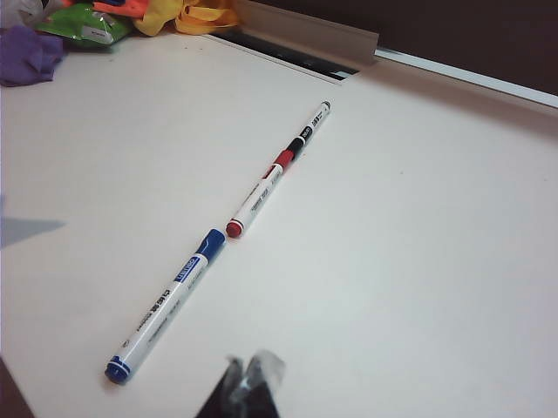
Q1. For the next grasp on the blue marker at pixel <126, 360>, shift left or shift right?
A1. I'd say left.

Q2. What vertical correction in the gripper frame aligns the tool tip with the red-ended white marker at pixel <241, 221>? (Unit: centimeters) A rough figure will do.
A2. Shift 12 cm down.

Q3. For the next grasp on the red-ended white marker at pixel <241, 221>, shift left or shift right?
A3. I'd say left.

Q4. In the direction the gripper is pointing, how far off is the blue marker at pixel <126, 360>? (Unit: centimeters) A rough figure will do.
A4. Estimated 11 cm.

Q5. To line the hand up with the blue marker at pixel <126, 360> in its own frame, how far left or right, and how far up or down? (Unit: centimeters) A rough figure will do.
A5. Move the gripper 10 cm left and 15 cm down.

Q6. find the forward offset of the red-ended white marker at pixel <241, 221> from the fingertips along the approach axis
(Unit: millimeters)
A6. Approx. 248 mm.

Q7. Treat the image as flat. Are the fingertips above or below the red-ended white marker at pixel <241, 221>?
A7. The fingertips appear below the red-ended white marker at pixel <241, 221> in the image.

